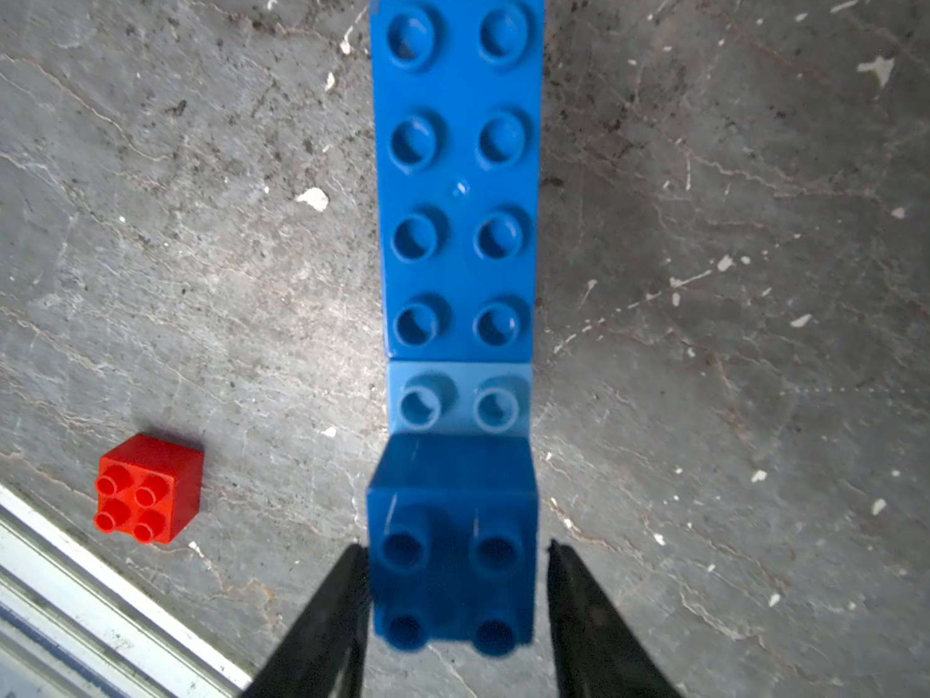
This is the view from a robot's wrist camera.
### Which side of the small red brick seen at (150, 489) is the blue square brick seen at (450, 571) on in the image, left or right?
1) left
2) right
2) right

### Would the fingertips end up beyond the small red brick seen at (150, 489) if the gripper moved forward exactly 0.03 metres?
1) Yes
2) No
2) No

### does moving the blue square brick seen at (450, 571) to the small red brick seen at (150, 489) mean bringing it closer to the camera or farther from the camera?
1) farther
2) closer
1) farther

